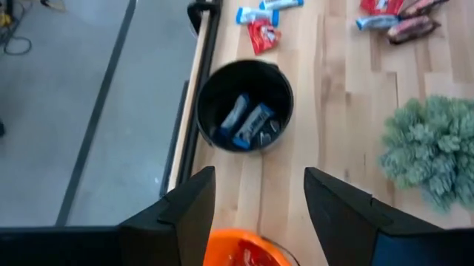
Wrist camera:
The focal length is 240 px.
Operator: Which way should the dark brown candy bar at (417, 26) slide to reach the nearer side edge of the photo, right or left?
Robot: right
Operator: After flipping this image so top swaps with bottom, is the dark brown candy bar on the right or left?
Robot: right
